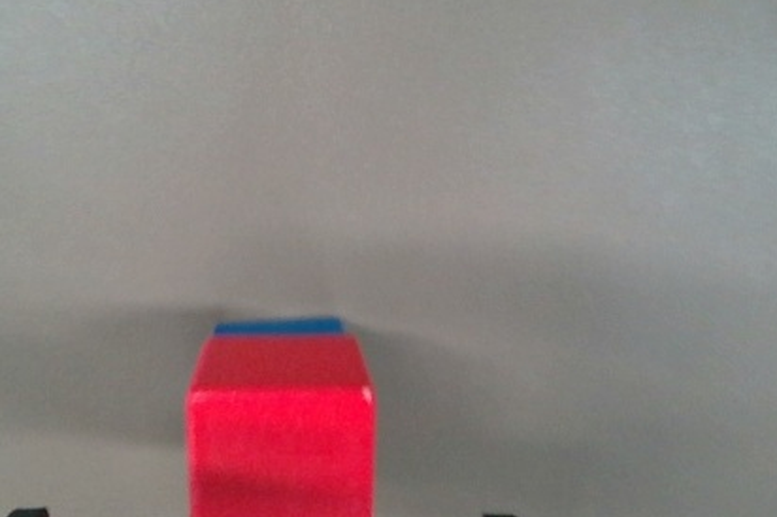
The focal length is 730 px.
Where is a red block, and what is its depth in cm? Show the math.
Position in the image: (281, 406)
Edges: (189, 445), (374, 443)
Apparent span = √((374 − 189)² + (445 − 443)²) = 185 px
True span ≈ 5.2 cm
Distance = focal length × true span ÷ apparent span = 730 × 5.2 ÷ 185 = 20.5 cm
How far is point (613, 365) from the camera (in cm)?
29.9
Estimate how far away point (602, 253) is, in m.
0.29
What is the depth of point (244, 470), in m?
0.21
